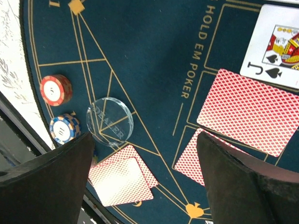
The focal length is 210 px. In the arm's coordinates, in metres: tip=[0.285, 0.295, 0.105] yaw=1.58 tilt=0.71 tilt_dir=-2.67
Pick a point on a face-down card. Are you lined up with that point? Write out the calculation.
Face-down card: pixel (254, 111)
Going straight down, the gripper lands at: (175, 107)
Offset right in the image ≈ 0.081 m
Offset up in the image ≈ 0.002 m
Image right, in the arm's axes = (cos(yaw), sin(yaw)) = (cos(1.58), sin(1.58)) = (-0.009, 1.000)
Image up, in the arm's axes = (-sin(yaw), cos(yaw)) = (-1.000, -0.009)
Move = offset right × image right + offset up × image up = 0.081 × (-0.009, 1.000) + 0.002 × (-1.000, -0.009) = (-0.003, 0.081) m
New position = tip + move = (0.285, 0.295) + (-0.003, 0.081) = (0.282, 0.376) m
Distance to move = √((-0.003)² + 0.081²) = 0.081 m
Lined up (within 0.02 m)? 0.081 ≥ 0.02, so no
